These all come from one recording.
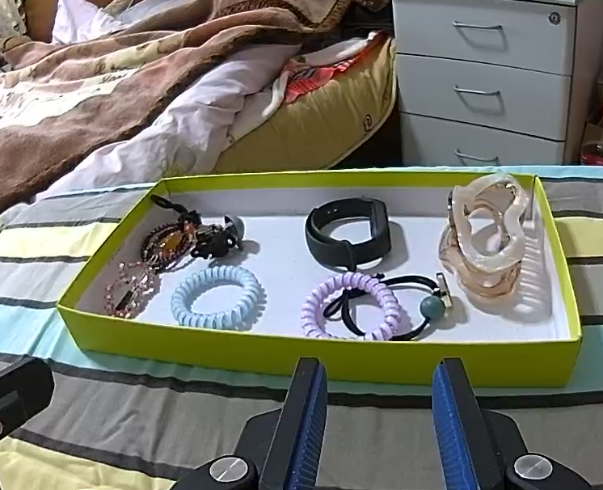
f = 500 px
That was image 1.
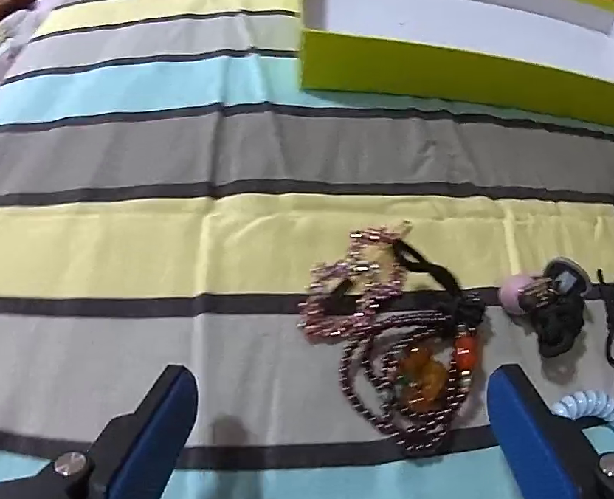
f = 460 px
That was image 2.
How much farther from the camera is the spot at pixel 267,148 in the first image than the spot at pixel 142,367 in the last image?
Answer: 727 mm
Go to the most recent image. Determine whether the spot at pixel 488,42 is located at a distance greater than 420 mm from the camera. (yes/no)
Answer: no
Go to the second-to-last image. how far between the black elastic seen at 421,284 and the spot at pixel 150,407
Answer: ~160 mm
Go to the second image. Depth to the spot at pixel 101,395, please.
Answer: ~130 mm
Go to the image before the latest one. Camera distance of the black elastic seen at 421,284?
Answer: ~271 mm
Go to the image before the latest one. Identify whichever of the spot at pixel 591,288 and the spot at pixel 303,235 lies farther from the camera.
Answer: the spot at pixel 303,235
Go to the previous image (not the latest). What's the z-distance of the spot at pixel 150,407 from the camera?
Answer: ~233 mm
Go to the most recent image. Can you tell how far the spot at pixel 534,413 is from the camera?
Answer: ~88 mm
